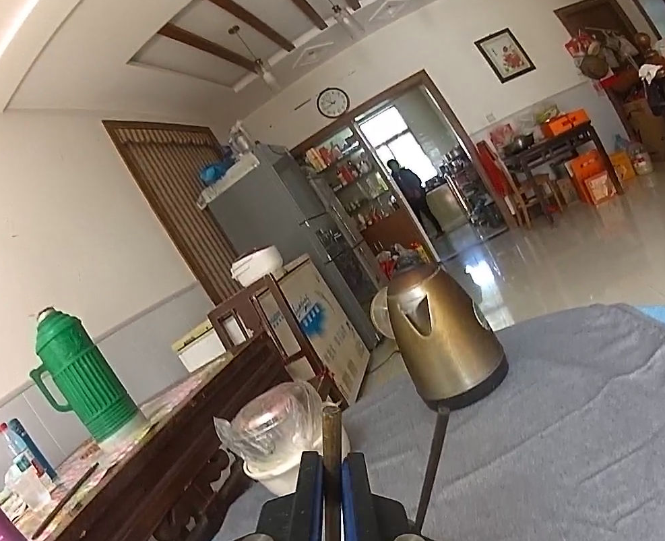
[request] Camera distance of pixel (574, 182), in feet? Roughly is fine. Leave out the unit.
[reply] 12
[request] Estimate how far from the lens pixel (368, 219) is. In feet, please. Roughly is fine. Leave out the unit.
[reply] 16
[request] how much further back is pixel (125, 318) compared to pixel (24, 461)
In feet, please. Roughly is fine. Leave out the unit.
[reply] 4
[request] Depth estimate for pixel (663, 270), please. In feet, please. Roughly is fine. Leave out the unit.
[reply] 5
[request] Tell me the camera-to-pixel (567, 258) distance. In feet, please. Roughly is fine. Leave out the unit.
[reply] 9
